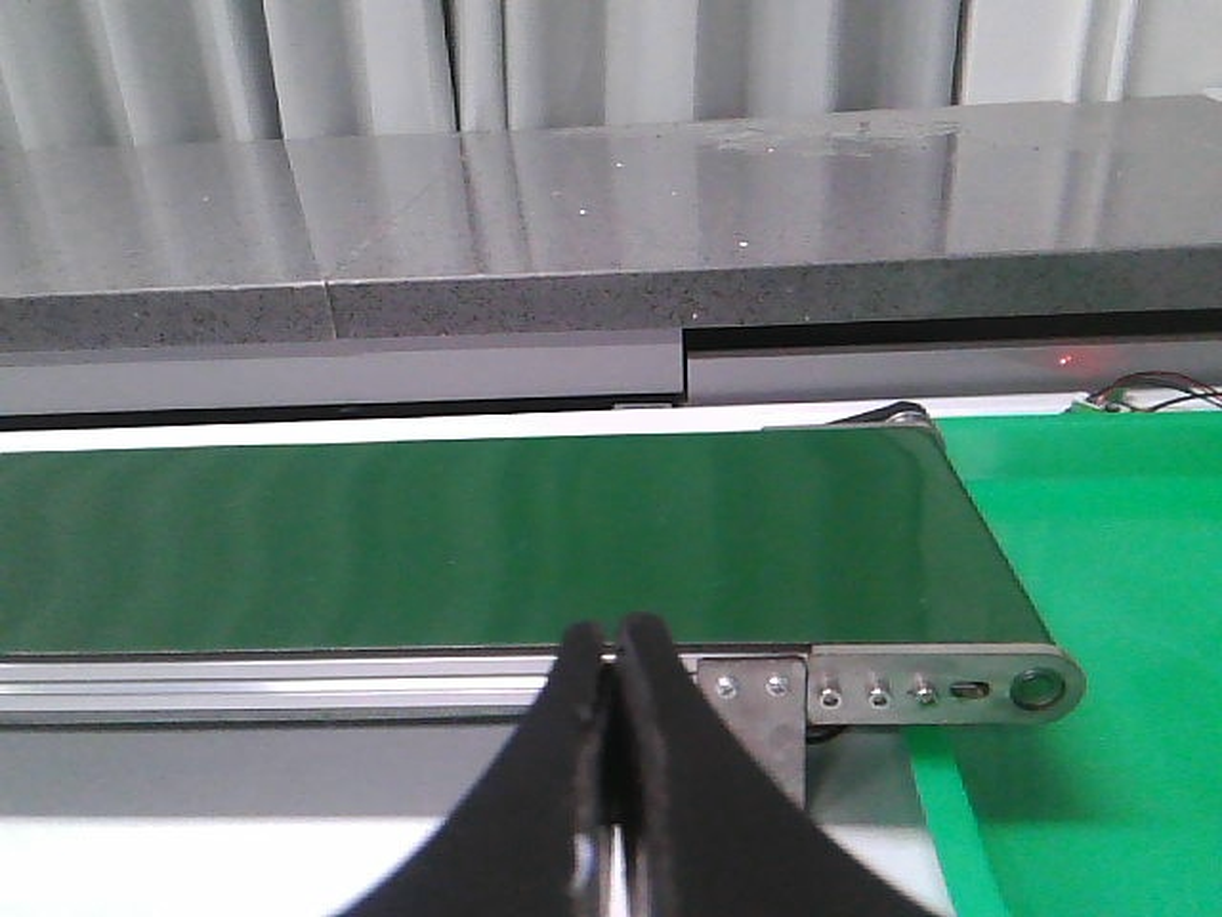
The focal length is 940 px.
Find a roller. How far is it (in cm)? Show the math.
Location: (1041, 690)
Edge pixels: (1011, 689), (1066, 689)
Apparent size = 1066 - 1011 = 55 px
Physical size ≈ 1.6 cm
Distance = focal length × physical size / apparent size = 940 × 1.6 / 55 = 27.3 cm
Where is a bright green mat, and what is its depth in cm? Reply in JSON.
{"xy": [1098, 575], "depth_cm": 42.3}
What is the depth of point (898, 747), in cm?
34.5
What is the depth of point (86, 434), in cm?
62.2
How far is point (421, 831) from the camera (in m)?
0.325
